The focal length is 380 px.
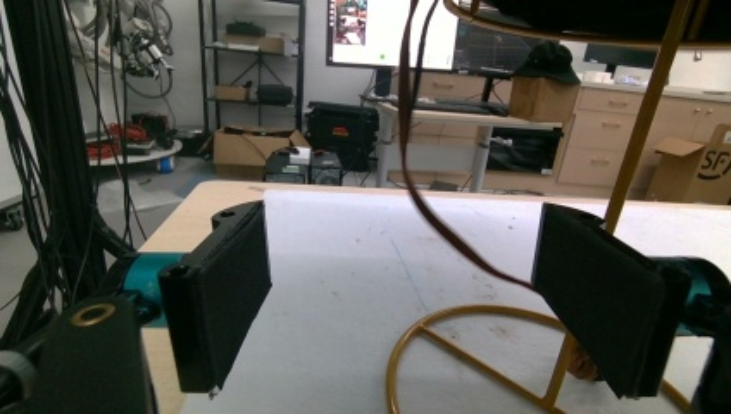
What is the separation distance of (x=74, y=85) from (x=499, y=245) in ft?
3.762

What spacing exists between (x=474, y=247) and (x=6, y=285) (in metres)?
1.742

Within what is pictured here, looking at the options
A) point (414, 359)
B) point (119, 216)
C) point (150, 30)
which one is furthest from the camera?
point (150, 30)

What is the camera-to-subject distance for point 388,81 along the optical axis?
1.894 metres

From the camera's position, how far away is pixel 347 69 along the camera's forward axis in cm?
312.6

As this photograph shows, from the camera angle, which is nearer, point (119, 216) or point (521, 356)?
point (521, 356)

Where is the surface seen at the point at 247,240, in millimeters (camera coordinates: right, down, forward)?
(-27, 8, 87)

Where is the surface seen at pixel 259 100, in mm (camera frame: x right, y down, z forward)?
(-843, -841, 2961)

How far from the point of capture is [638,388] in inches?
2.75

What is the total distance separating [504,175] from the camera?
9.852ft

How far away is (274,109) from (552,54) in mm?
2222

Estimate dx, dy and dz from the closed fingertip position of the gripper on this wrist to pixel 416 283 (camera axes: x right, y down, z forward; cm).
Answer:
(3.0, 5.3, 18.1)

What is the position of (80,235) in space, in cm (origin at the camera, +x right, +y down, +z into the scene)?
(-76.3, 7.6, 99.1)

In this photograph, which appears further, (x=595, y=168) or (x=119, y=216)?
(x=595, y=168)

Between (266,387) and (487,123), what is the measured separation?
1.584 meters

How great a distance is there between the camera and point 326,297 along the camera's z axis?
0.878 feet

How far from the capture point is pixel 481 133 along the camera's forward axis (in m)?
2.142

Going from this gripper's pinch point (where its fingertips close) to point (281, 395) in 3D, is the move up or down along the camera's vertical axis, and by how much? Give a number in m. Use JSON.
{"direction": "down", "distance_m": 0.086}

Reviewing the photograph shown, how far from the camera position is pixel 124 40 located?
2.451 meters

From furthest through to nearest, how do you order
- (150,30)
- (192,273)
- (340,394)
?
1. (150,30)
2. (340,394)
3. (192,273)

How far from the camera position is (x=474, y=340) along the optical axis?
23.4 cm

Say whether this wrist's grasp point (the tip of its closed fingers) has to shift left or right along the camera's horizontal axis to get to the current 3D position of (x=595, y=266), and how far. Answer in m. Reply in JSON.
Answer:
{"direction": "right", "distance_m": 0.041}

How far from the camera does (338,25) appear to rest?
165.1 cm

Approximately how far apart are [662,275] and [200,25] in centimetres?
321.5

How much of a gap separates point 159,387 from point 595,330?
0.206 meters

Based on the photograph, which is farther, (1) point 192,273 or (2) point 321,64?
(2) point 321,64

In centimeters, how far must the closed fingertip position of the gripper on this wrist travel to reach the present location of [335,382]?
12.0
